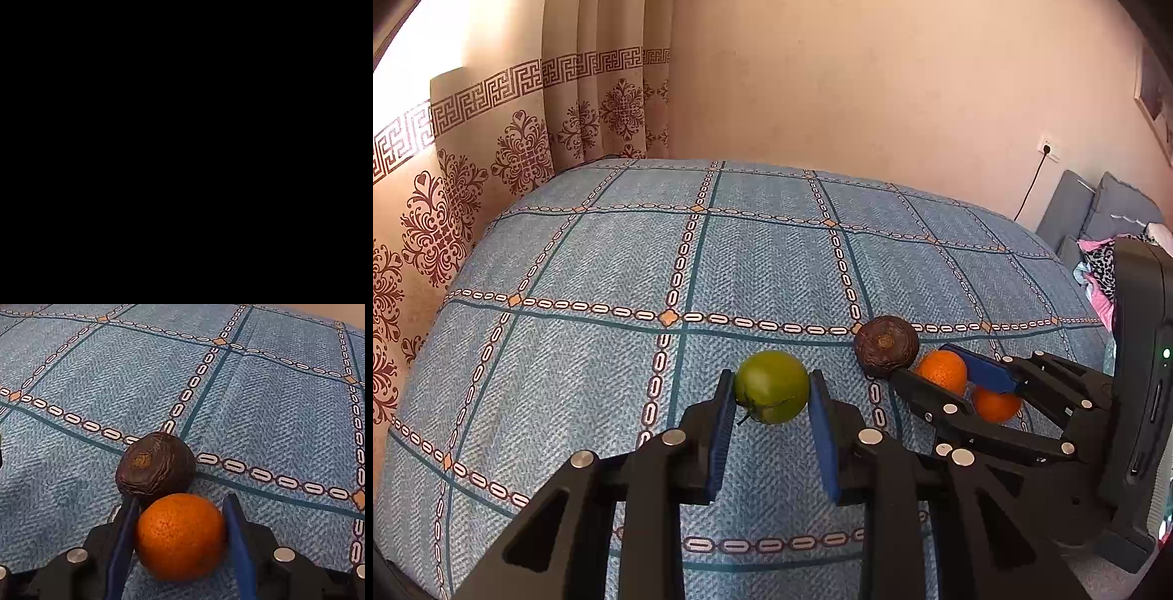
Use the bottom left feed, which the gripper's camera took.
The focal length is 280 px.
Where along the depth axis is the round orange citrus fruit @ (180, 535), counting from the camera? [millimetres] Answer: 99
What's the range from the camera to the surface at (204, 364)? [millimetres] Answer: 216
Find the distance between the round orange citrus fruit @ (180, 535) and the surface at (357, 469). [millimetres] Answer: 123
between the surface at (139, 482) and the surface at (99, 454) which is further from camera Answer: surface at (99, 454)
